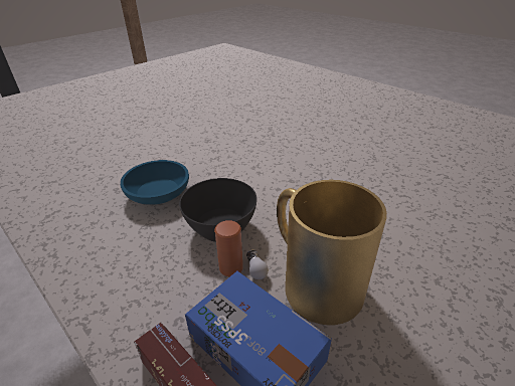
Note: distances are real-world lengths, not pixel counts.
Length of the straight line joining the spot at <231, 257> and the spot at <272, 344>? 103 millimeters
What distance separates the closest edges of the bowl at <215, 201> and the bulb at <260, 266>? 27 millimeters
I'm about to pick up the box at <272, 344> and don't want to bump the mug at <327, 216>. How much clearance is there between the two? 21 millimeters
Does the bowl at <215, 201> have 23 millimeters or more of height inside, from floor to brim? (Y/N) Y
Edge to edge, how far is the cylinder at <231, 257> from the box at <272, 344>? 22 millimeters
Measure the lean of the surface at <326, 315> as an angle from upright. 0 degrees
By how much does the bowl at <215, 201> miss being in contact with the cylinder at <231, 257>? 10 millimeters
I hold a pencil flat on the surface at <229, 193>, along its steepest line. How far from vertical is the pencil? 23 degrees
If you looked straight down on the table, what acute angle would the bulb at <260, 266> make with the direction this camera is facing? 18 degrees
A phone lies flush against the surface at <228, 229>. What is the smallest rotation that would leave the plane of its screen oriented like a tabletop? 0 degrees
